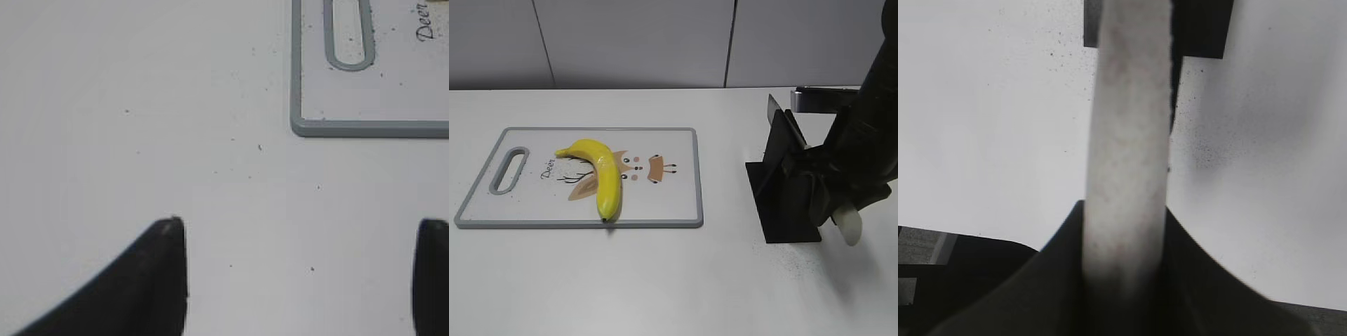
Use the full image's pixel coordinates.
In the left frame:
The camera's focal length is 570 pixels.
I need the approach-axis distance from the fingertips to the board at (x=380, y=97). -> 31.0 cm.
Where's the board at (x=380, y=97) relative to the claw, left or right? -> Right.
